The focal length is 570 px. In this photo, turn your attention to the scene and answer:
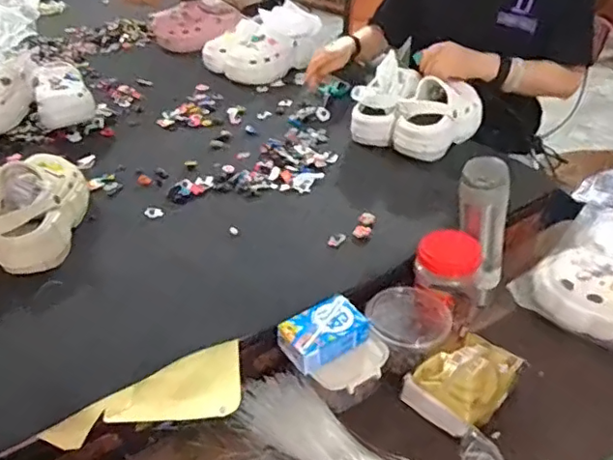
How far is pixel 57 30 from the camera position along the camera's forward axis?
196.3cm

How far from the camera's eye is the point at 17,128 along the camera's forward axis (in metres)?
1.206

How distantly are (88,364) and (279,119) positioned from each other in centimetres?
67.1

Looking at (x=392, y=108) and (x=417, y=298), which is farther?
(x=392, y=108)

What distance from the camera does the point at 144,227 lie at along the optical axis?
0.917 meters

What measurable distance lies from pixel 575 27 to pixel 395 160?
21.18 inches

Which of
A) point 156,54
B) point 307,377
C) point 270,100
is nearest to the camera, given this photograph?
point 307,377

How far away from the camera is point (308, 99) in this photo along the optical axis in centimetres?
127.3

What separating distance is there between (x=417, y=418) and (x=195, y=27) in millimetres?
1253

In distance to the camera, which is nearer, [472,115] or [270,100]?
[472,115]

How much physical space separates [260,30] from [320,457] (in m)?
1.089

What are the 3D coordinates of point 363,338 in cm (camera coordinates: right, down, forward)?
(7.4, 14.4, 76.0)

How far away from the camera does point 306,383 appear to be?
76.2 cm

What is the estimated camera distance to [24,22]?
67.37 inches

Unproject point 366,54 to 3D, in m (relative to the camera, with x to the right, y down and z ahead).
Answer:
(0.151, -0.442, 1.444)

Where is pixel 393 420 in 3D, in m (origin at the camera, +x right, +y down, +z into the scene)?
(0.114, 0.253, 0.762)

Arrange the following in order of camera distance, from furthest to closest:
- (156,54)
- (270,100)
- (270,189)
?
(156,54) → (270,100) → (270,189)

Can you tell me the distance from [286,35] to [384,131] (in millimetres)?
490

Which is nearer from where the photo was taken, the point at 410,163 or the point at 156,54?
the point at 410,163

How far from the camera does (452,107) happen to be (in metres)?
1.062

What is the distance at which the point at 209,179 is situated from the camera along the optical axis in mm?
1020

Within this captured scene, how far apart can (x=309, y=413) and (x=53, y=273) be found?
1.419 ft

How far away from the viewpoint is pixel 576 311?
844 mm
